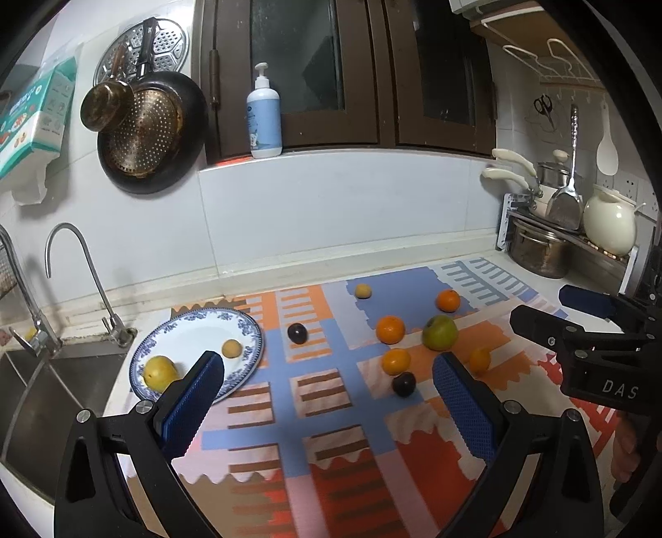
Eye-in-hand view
(1) Tell me which of the point at (447,92) and the point at (164,224) sits nearer to the lens.
Solution: point at (164,224)
(2) Tell me how far into the scene the point at (316,397) sits, measured from the camera. Use cm.
Solution: 27.1
(3) In this photo, does the point at (370,75) lie less than 29 cm from the point the shot was taken from?
Solution: no
(4) Distance from the point at (370,75) to the point at (212,214) (cm)?
Solution: 44.4
(5) How far does the point at (212,214) lie from the point of view of this shot (cm)?
Solution: 41.8
